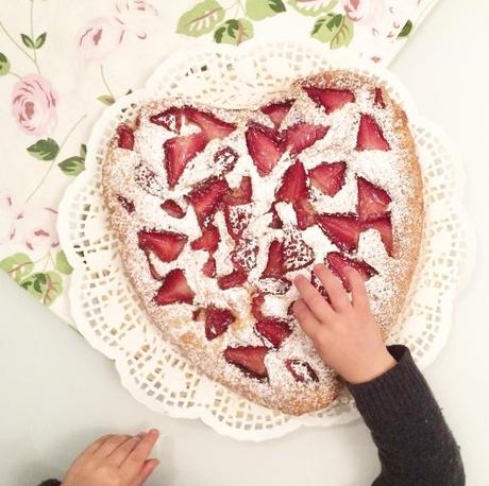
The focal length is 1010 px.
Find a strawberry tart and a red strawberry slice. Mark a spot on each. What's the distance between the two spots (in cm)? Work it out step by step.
Strawberry tart: at (266, 224), depth: about 83.6 cm
Red strawberry slice: at (181, 154), depth: about 84.3 cm
Offset across the image: about 9.2 cm
Depth offset = 84.3 - 83.6 = 0.7 cm
Total distance = sqrt(offset across the image^2 + depth offset^2) = sqrt(9.2^2 + 0.7^2) = 9.2 cm
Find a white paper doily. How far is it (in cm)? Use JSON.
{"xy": [121, 302], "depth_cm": 87.6}
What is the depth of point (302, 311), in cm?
82.2
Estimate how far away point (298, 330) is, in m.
0.840
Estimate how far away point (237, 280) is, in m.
0.839
